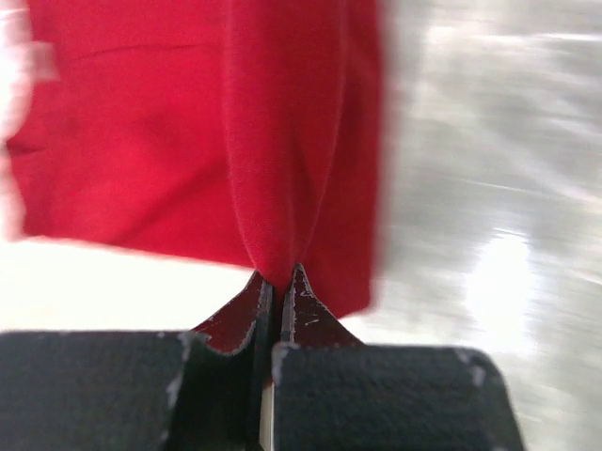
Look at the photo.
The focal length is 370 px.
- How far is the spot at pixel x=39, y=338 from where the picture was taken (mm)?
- Maybe 34 mm.
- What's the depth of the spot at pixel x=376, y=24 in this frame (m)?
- Roughly 0.206 m.
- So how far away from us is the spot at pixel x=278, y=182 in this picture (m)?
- Close to 0.161 m.
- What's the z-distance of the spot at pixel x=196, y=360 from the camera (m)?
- 0.039 m from the camera.
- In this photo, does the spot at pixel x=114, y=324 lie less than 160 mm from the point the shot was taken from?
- no
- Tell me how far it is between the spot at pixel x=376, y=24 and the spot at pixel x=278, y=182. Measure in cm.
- Somewhere around 11.8 cm.
